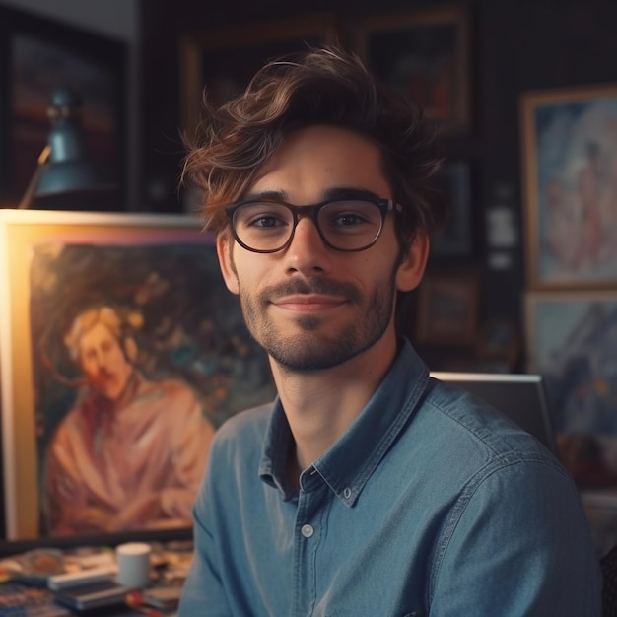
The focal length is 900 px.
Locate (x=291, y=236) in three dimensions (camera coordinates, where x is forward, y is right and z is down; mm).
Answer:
(1382, -27, -112)

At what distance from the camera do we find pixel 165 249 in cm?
214

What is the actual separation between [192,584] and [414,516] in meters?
0.60

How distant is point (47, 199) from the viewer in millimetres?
3496

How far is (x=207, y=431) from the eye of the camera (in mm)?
2135

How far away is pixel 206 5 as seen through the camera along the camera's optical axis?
5031 mm

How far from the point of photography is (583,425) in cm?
426

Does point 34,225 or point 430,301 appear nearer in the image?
point 34,225

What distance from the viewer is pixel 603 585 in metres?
1.28

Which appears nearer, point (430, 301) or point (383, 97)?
point (383, 97)

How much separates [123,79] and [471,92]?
190cm

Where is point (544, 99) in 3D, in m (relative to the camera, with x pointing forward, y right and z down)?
(4.34, 1.14, -1.01)

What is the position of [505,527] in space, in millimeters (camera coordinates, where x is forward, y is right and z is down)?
(1123, 247, 275)

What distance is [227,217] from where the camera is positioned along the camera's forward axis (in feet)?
4.89

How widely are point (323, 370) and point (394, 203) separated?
295 millimetres

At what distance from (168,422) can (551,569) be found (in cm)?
120

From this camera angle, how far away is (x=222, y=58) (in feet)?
16.2

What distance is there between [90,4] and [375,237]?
12.2ft

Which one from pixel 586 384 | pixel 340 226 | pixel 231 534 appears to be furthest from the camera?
pixel 586 384

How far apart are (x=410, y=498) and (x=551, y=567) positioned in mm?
232

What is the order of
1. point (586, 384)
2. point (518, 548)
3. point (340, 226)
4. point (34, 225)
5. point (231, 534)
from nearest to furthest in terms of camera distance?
point (518, 548), point (340, 226), point (231, 534), point (34, 225), point (586, 384)

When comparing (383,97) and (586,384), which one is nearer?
(383,97)

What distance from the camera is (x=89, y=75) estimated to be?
459 centimetres
